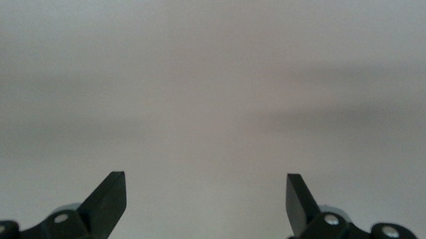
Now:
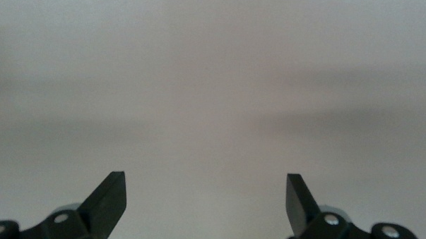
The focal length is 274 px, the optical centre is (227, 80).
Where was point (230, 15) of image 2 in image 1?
[228, 5]
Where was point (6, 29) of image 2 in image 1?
[5, 22]
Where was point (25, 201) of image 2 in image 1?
[27, 193]
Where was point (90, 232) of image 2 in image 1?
on the gripper
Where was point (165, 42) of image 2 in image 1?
[163, 33]
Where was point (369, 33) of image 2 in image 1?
[367, 22]
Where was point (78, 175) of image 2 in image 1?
[79, 167]
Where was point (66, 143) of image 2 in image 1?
[66, 135]
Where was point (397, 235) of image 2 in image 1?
on the gripper
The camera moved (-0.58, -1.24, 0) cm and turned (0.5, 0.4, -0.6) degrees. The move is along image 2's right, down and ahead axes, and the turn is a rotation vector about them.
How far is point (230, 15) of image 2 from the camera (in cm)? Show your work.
Same point in image 1: (228, 5)
Lens distortion: small
Without the rotation = (228, 5) rotated by (-0.5, -0.4, 0.6) degrees = (227, 8)
Disparity in y = 8 - 15 = -7 px, too small to triangulate
Depth ≈ 44.2 cm
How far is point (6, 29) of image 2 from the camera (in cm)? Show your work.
Same point in image 1: (5, 22)
Lens distortion: small
Without the rotation = (5, 22) rotated by (-0.5, -0.4, 0.6) degrees = (3, 22)
Disparity in y = 22 - 29 = -7 px, too small to triangulate
Depth ≈ 44.8 cm
